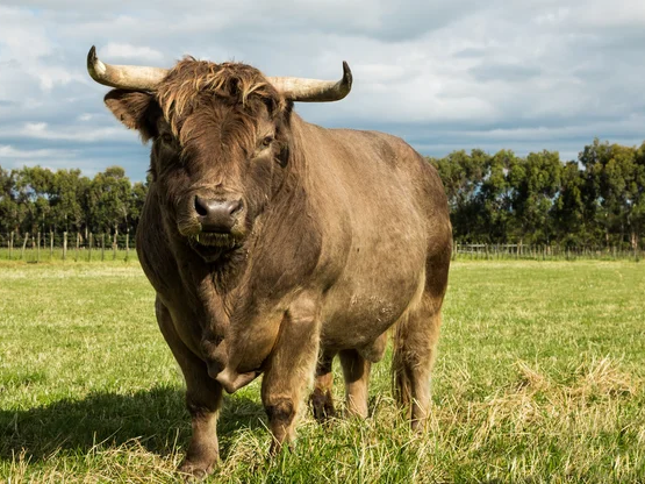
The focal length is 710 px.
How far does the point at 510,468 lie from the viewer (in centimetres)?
405

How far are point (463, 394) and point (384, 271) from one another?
226cm

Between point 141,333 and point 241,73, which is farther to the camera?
point 141,333

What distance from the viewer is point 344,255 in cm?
480

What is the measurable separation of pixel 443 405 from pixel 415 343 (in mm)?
659

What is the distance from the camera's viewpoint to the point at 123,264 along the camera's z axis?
48020 mm

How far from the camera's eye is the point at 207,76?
4.02 meters

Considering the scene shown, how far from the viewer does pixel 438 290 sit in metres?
6.85

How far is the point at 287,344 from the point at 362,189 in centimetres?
169

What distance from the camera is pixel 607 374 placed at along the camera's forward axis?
7159 mm

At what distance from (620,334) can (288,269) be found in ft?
34.8

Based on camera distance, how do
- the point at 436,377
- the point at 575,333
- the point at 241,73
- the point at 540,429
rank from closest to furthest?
the point at 241,73 → the point at 540,429 → the point at 436,377 → the point at 575,333

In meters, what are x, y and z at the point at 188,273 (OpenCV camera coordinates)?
(-0.78, 0.19, 4.17)

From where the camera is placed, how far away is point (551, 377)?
297 inches

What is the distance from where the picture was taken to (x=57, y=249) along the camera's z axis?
6486cm

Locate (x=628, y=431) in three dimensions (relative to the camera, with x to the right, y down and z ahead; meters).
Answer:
(2.08, 1.28, 4.83)

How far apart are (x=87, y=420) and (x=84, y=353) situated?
4.82 m

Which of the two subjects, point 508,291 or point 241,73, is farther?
point 508,291

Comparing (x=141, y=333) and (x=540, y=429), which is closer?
(x=540, y=429)

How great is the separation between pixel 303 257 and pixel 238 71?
3.81 feet

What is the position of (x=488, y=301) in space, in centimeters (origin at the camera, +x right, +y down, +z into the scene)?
(476, 171, 2036)

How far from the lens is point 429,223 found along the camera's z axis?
676cm

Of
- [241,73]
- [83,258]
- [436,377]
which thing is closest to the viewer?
[241,73]
